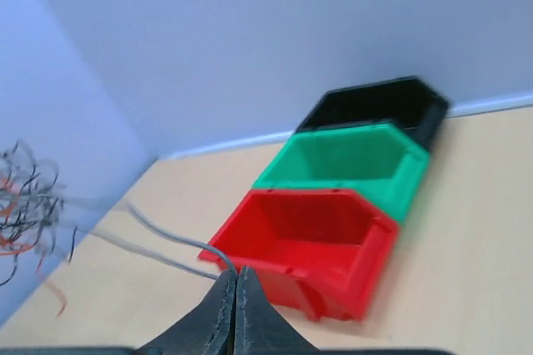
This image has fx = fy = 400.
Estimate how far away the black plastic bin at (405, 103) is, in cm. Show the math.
Real span ≈ 17.8 cm
Edges: (320, 99), (445, 117)
Span in the image = √((445 − 320)² + (117 − 99)²) = 126 px
Distance = focal length × real span ÷ span in the image = 400 × 17.8 ÷ 126 = 56.5 cm
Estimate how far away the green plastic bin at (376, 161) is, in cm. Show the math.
Real span ≈ 18.0 cm
Edges: (284, 147), (420, 179)
Span in the image = √((420 − 284)² + (179 − 147)²) = 140 px
Distance = focal length × real span ÷ span in the image = 400 × 18.0 ÷ 140 = 51.4 cm
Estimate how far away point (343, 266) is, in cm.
43.9
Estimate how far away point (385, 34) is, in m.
0.56
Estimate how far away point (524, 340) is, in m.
0.30
